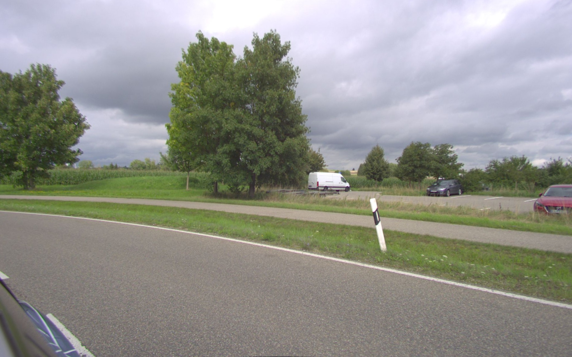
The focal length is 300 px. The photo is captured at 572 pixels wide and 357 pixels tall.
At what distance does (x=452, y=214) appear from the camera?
1260 centimetres

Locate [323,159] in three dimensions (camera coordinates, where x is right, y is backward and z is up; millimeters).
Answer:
(6372, -45766, 2784)

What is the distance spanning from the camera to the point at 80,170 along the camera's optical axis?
45.3 meters

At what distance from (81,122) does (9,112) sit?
569 centimetres

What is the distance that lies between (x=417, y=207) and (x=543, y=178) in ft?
63.5

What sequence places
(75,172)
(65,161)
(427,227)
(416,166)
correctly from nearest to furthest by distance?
(427,227)
(65,161)
(416,166)
(75,172)

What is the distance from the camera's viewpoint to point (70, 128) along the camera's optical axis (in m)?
26.4

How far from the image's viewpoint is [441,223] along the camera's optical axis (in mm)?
9744

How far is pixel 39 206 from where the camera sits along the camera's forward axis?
1627 centimetres

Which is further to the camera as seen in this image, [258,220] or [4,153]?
[4,153]

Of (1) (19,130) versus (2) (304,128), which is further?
(1) (19,130)

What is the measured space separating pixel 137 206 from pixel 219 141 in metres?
8.14

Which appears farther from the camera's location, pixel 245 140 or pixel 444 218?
pixel 245 140

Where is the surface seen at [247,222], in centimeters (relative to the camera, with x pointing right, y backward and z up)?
(-120, -1053, -156)

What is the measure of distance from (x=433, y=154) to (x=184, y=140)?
2781 centimetres

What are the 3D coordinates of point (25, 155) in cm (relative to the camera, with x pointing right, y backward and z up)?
(-2102, -2441, 176)

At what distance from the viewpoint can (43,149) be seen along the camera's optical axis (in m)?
30.2

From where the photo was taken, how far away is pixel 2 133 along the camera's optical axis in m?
23.6

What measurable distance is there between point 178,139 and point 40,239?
48.6ft

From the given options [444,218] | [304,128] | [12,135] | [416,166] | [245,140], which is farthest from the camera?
[416,166]

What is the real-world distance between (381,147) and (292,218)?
132 ft

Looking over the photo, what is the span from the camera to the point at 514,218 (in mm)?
11172

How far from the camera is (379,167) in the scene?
153 feet
